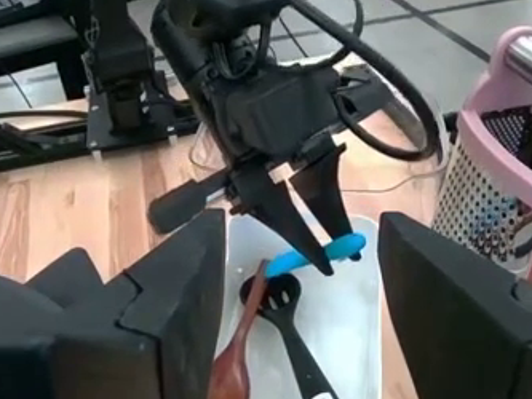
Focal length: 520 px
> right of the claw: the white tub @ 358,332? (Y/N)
Y.
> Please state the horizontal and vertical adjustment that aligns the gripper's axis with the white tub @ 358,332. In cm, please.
Right 7.9cm and down 25.7cm.
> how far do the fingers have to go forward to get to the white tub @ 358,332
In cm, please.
About 26.8cm.
